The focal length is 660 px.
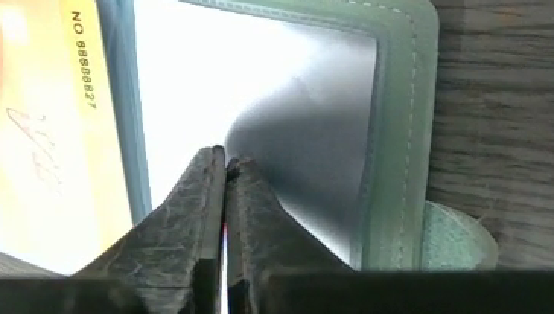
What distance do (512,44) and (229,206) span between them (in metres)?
0.06

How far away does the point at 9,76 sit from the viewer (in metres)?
0.17

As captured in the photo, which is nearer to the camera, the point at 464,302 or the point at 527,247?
the point at 464,302

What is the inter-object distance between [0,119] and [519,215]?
0.14 metres

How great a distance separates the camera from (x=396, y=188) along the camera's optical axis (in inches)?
5.15

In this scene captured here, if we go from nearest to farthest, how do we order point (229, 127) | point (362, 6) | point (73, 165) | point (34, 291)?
point (34, 291)
point (362, 6)
point (229, 127)
point (73, 165)

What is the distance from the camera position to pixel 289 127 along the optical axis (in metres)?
0.14

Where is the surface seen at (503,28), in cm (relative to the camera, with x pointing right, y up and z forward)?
(3.7, 2.1, 10.9)

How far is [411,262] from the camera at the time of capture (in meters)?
0.14

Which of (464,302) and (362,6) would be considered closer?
(464,302)

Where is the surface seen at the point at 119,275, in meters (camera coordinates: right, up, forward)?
(-0.019, -0.014, 0.081)

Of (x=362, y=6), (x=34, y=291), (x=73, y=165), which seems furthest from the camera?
(x=73, y=165)

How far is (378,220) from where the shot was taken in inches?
5.35

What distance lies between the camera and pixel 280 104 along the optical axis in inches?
5.34

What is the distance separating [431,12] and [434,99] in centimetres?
1.6

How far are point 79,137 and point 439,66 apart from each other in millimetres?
92

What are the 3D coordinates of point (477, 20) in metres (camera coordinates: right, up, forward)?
(0.033, 0.023, 0.110)

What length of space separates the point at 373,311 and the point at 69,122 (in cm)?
14.1

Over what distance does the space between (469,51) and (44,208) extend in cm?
12.7

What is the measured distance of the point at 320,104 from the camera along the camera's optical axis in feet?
0.43

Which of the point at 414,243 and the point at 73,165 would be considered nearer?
the point at 414,243

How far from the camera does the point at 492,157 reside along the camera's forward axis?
120 millimetres

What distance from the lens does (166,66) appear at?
0.15m
